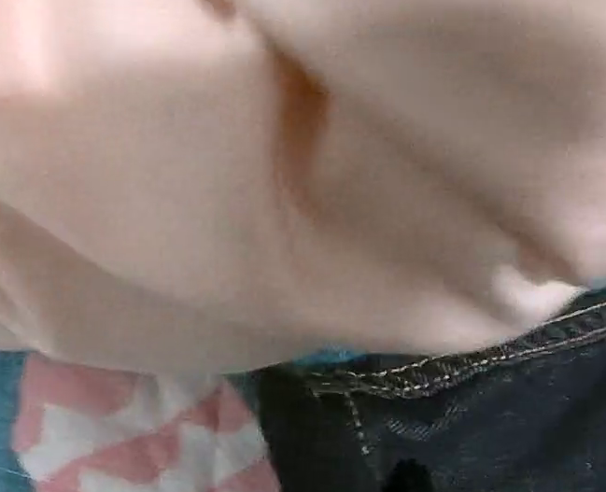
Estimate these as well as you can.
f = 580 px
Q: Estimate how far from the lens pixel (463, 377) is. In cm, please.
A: Roughly 13.8 cm.
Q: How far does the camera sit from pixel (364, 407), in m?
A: Around 0.134 m.
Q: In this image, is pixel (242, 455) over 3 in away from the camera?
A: Yep.
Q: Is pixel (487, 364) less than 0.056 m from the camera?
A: Nope.
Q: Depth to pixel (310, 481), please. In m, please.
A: That's 0.120 m.
